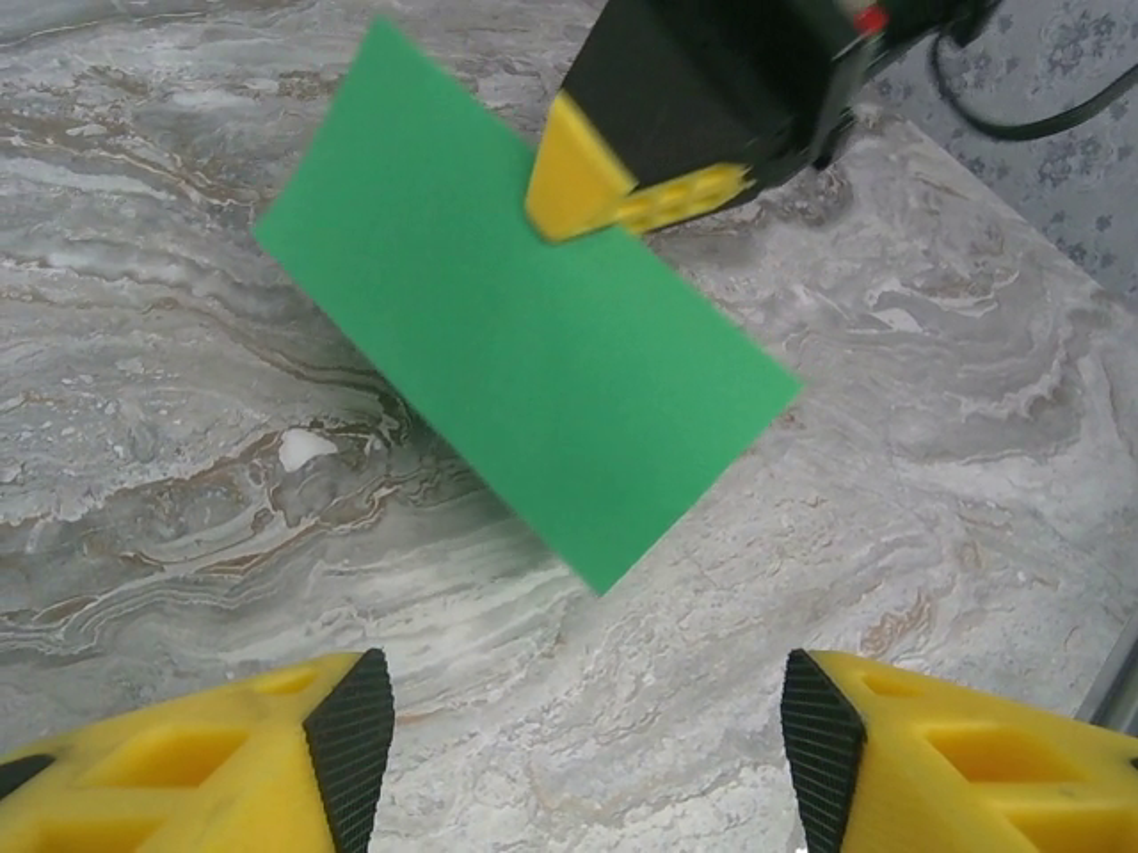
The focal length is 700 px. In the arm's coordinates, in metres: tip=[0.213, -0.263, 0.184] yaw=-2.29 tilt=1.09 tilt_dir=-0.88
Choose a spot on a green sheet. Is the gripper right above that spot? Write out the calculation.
Green sheet: at (598, 391)
Going straight down, the gripper lands at: (435, 822)
Offset right in the image ≈ 0.025 m
Offset up in the image ≈ 0.108 m
Image right, in the arm's axes = (cos(yaw), sin(yaw)) = (cos(-2.29), sin(-2.29)) = (-0.659, -0.752)
Image up, in the arm's axes = (-sin(yaw), cos(yaw)) = (0.752, -0.659)
Move = offset right × image right + offset up × image up = 0.025 × (-0.659, -0.752) + 0.108 × (0.752, -0.659) = (0.065, -0.090) m
Target = tip + move = (0.213, -0.263) + (0.065, -0.090) = (0.278, -0.353) m
Distance to move = √(0.065² + (-0.090)²) = 0.111 m
Lined up (within 0.02 m)? 0.111 ≥ 0.02, so no
